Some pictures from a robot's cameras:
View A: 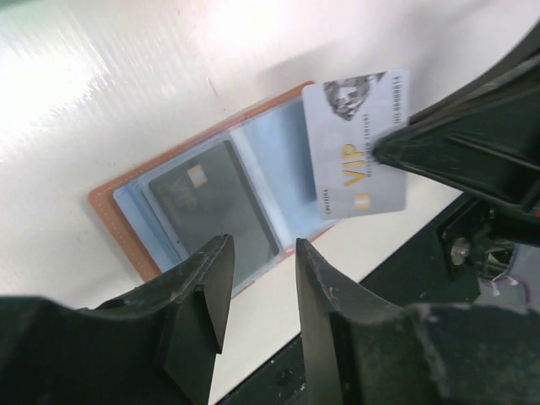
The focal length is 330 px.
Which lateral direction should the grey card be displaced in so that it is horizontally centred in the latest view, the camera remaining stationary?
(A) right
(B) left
(B)
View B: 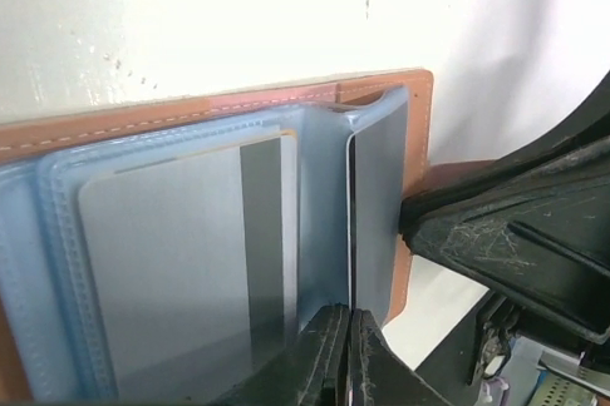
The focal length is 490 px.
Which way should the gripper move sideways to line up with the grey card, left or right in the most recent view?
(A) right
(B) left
(B)
